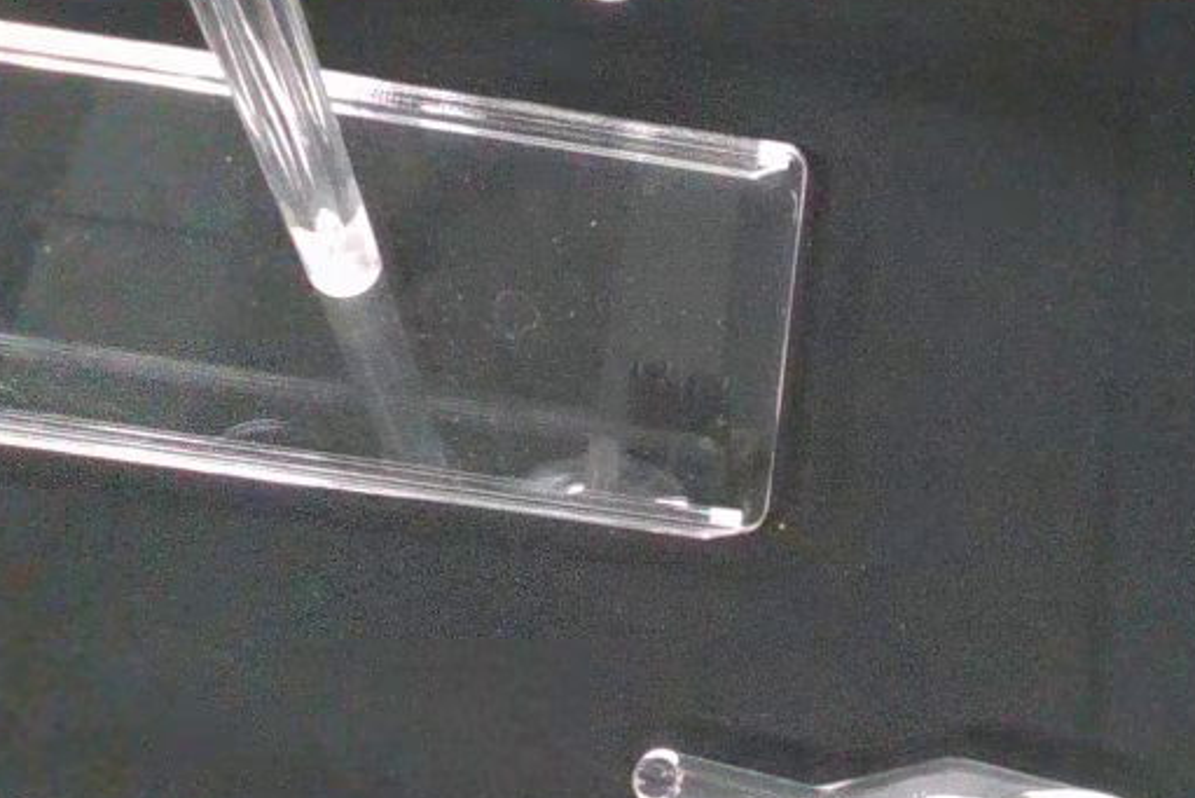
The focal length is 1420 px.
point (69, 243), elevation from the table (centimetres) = 0.0
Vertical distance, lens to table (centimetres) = 29.5
